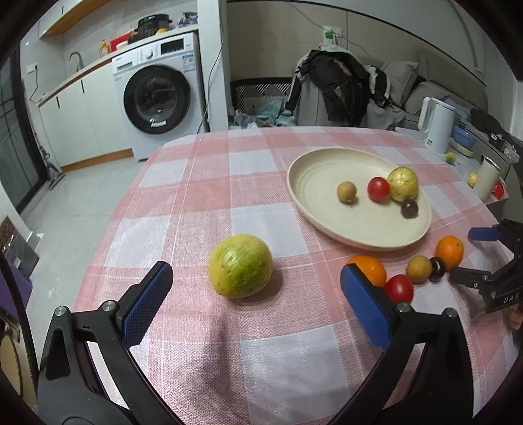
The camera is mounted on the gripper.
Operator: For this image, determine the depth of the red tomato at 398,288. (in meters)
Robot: 0.125 meters
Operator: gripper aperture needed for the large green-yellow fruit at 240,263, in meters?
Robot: 0.048 meters
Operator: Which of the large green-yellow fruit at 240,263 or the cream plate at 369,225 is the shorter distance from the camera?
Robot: the large green-yellow fruit
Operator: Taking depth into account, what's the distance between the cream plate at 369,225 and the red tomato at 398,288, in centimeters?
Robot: 9.2 centimeters
